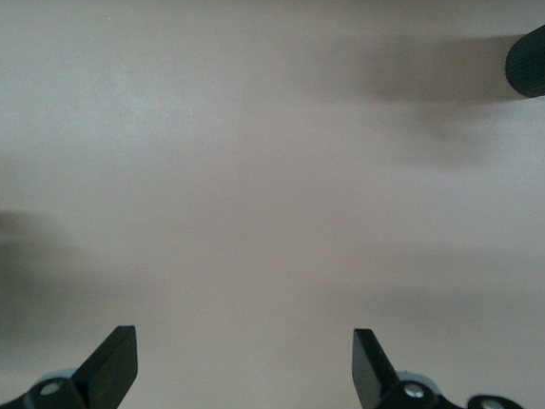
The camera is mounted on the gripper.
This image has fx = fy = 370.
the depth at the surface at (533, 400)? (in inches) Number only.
24.3
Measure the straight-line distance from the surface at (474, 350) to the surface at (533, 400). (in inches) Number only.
5.3
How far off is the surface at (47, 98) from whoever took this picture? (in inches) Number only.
23.0
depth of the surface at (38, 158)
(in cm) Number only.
59.5
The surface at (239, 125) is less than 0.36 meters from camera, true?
no
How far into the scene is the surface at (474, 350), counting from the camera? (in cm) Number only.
61.0
